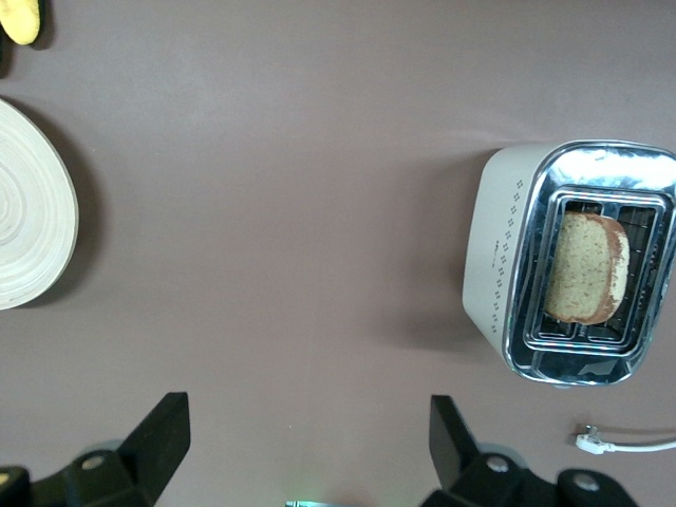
Need the farther of the spot at (660,224) and the spot at (128,33) from the camera.
spot at (128,33)
How far back from the lens is the toaster near (508,254)? Use cm.
42.3
Which is nearer in depth, the bread near (586,266) or the spot at (225,205)?
bread near (586,266)
How far away does the spot at (316,410) sit from the point where this was shot? Use cm.
63.4
Tell me the distance between the camera and the spot at (238,416). Use cm.
63.7
